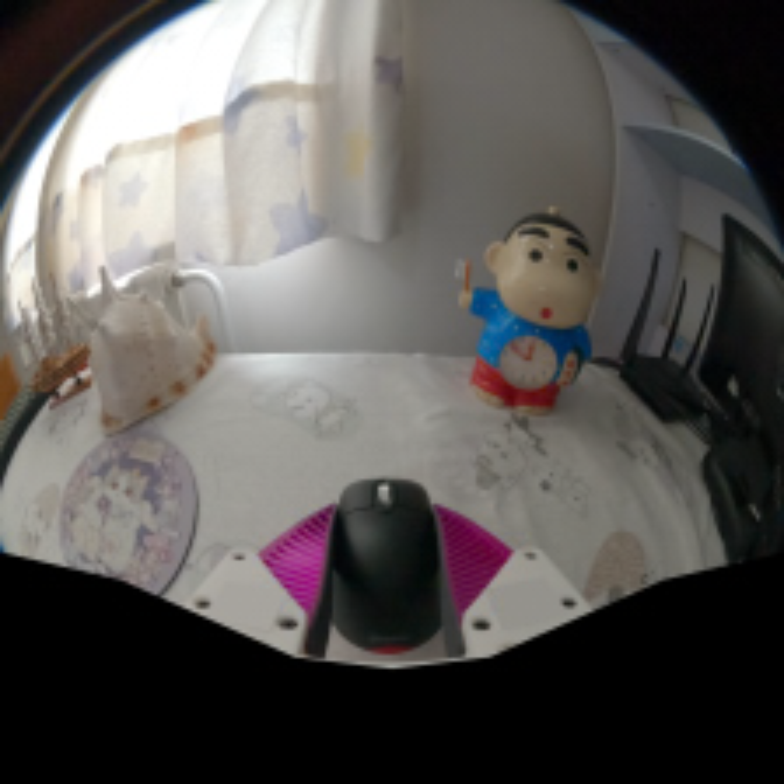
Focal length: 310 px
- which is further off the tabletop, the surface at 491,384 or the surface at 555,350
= surface at 555,350
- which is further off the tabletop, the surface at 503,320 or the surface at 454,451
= surface at 503,320
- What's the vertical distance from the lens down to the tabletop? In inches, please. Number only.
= 8.8
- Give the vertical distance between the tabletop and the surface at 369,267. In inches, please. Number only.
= 2.0
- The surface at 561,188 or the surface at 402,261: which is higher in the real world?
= surface at 561,188
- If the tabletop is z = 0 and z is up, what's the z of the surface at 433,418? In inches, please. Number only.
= 0.0
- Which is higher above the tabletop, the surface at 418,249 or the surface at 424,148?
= surface at 424,148
